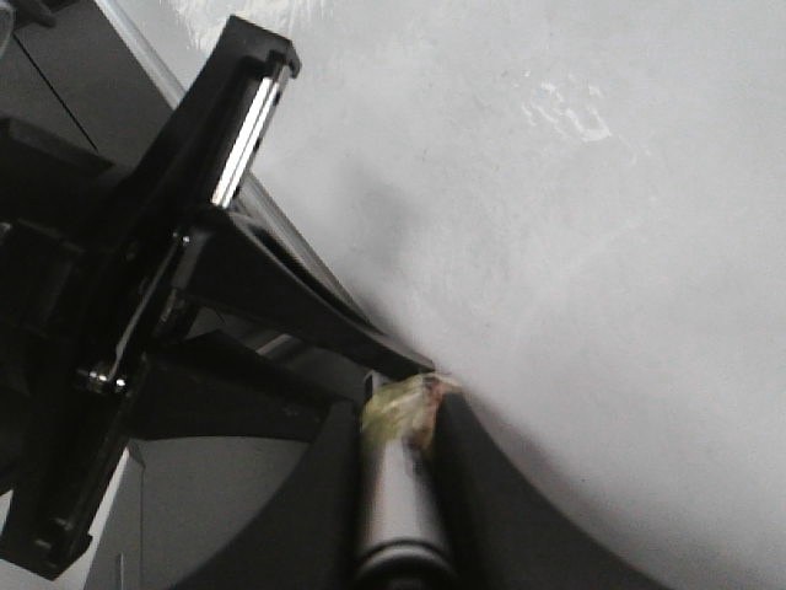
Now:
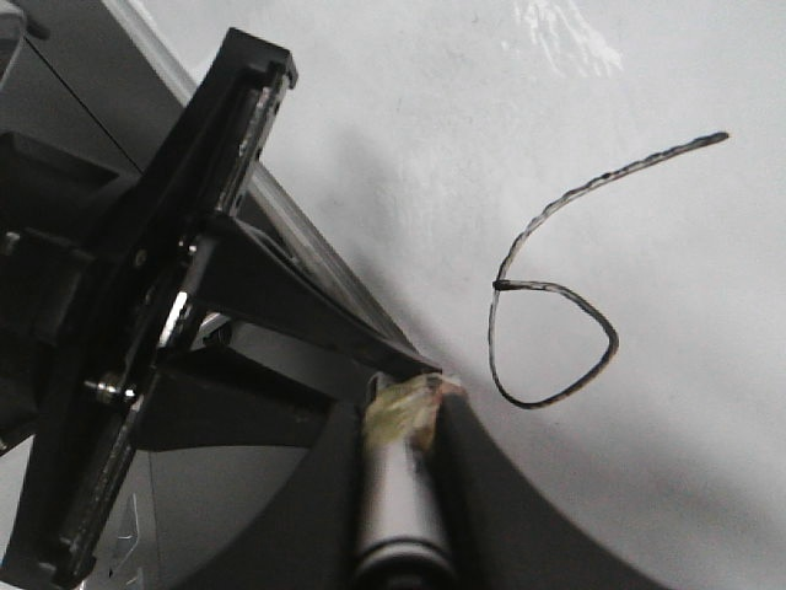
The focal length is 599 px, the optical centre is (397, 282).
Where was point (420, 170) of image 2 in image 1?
[443, 216]
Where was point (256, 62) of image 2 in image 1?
moved
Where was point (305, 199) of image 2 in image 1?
[323, 247]
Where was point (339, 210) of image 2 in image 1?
[358, 258]
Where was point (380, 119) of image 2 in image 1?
[404, 168]
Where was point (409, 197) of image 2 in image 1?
[431, 243]
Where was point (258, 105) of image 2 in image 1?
moved
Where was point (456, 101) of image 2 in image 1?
[482, 149]
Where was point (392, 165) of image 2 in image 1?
[415, 212]
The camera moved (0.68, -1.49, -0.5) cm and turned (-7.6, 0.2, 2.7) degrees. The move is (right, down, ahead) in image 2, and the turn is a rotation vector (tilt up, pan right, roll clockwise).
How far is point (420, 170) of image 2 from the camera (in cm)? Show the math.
Match in image 1: (443, 216)
Lens distortion: small
Without the rotation = (443, 216) rotated by (7.6, -0.2, -2.7) degrees = (437, 132)
Parallax in y = 132 − 170 = -38 px
Pixels from centre = 132 − 282 = -150 px
Depth = (focal length × move down − pixels from centre × move ahead) ÷ parallax = (599 × (-1.49) − (-150) × (-0.5)) ÷ (-38) = (-892.51 − 75) ÷ (-38) = -967.51 ÷ (-38) = 25.5 cm
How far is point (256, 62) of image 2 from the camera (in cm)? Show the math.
Match in image 1: it moved, so can't triangulate
Depth by eye ≈ 16.5 cm
